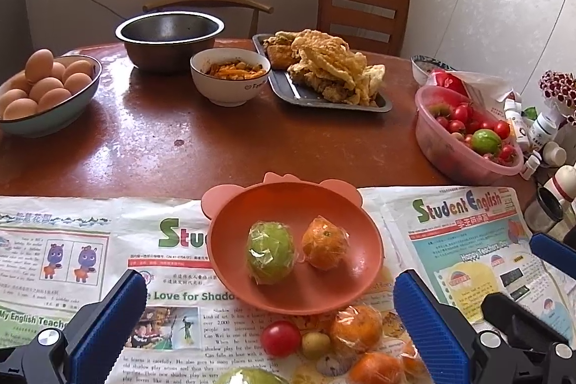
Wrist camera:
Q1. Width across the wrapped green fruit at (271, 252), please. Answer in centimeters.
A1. Somewhere near 3.6 centimeters.

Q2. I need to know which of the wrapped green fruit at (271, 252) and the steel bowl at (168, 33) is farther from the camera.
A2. the steel bowl

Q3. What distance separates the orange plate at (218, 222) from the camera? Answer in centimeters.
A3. It's roughly 25.7 centimeters from the lens.

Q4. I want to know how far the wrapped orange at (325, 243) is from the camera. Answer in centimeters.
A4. 24.3 centimeters from the camera.

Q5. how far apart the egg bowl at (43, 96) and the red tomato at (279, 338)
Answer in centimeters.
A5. Just about 38.5 centimeters.

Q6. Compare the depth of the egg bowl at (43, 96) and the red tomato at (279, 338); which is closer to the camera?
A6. The red tomato is in front.

